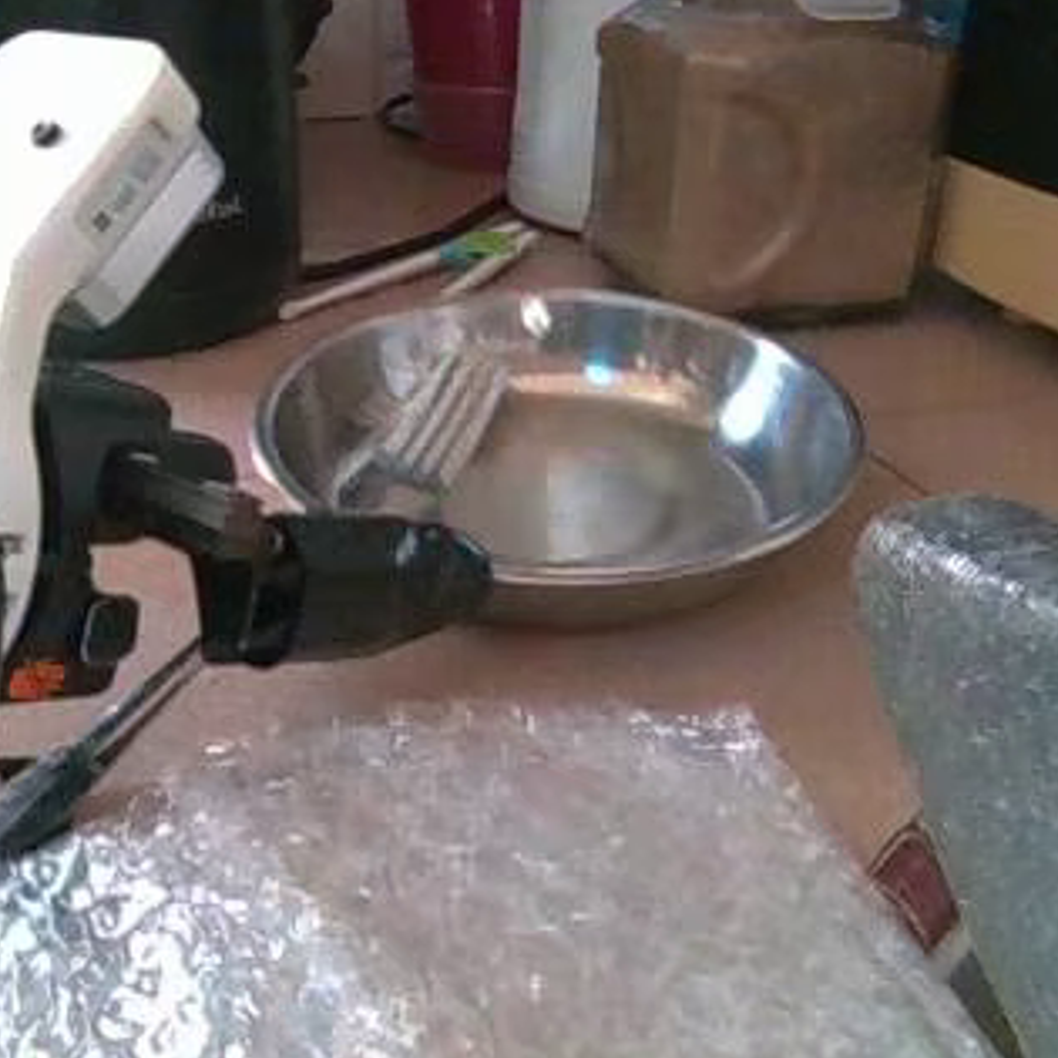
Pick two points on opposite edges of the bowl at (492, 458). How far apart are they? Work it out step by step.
Actual span ≈ 15.6 cm
Opposite edges: (260, 458), (861, 458)
Span in the image = 861 - 260 = 601 px
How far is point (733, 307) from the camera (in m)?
0.519
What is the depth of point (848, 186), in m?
0.506
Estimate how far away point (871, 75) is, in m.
0.489
